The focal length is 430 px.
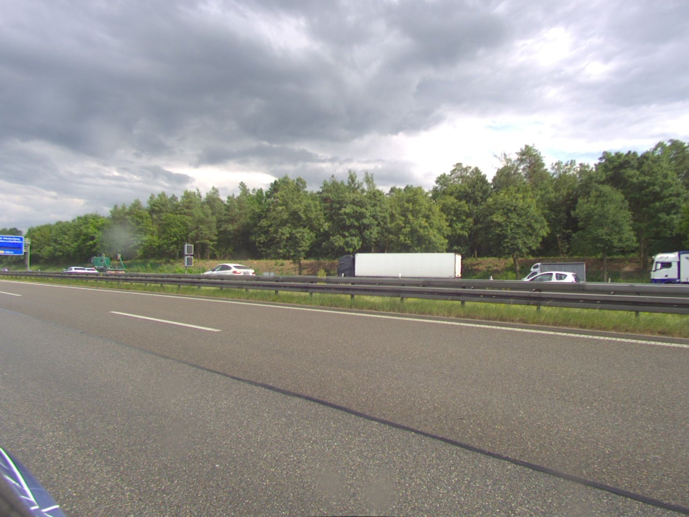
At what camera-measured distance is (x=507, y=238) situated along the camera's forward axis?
52.6 m

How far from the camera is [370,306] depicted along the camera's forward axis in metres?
12.8

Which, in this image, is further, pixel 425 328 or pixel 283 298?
pixel 283 298

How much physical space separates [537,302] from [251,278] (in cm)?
1504

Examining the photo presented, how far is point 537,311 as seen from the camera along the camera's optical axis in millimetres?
9874

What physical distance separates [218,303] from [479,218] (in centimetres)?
5560

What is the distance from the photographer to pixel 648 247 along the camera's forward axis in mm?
53219

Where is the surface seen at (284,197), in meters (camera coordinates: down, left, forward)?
(-9.11, 9.12, 65.91)

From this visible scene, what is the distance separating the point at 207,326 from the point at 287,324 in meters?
1.87

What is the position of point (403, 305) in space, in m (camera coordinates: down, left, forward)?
(1.29, -1.69, 12.19)

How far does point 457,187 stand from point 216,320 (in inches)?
2487

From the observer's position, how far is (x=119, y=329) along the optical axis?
9.93 m

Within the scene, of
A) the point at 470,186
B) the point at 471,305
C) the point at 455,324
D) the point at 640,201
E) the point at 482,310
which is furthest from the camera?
the point at 470,186

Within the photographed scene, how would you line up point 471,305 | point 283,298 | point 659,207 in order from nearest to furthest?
1. point 471,305
2. point 283,298
3. point 659,207

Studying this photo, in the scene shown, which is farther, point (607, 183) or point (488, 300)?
point (607, 183)

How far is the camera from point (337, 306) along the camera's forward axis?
44.8 feet

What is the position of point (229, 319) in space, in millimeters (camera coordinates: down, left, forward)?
(1562, 2990, 11329)

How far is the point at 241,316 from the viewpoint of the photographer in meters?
12.1

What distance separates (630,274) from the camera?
54.2m

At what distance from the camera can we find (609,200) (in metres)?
48.5

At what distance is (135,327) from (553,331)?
954 centimetres

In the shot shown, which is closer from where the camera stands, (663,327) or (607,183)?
(663,327)

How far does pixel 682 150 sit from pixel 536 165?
20347 millimetres
